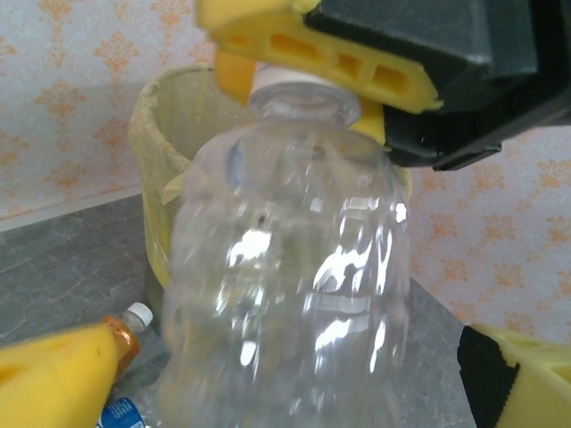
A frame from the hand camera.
The image puts the surface at (121, 393) at a depth of 378 mm.
Judging by eye, the surface at (430, 343) is 582 mm from the camera.
Between the surface at (117, 403) and the surface at (25, 289), the distance is 204 mm.
